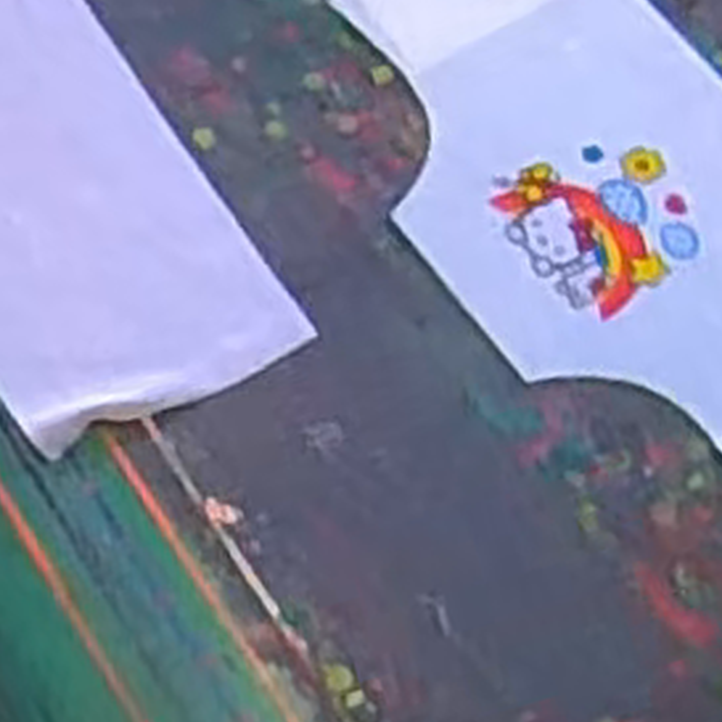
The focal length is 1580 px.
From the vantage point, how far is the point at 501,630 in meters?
0.60

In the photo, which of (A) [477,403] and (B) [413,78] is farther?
(B) [413,78]

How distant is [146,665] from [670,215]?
0.29 m

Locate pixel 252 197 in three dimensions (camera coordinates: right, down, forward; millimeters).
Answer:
(-47, -71, 692)

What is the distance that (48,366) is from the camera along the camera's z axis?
25.54 inches

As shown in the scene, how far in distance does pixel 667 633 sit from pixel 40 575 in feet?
0.79

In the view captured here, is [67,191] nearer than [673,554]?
No

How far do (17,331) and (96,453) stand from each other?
65mm

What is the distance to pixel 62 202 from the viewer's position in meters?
0.69

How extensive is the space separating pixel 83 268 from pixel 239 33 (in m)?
0.14

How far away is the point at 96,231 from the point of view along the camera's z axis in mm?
682

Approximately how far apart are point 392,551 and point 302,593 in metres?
0.04

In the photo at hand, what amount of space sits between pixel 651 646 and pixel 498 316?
0.15m

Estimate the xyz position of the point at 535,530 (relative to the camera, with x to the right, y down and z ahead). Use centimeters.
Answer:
(6.8, 6.6, 61.6)

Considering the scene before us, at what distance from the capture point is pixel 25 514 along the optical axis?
62.3 centimetres

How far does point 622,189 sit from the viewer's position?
688 millimetres

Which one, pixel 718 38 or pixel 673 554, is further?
pixel 718 38

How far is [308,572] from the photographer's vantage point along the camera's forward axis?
2.017 feet

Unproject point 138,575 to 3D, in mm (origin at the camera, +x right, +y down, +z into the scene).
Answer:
(-85, 82, 607)

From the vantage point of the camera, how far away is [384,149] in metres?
0.70

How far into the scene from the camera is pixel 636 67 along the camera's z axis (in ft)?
2.35
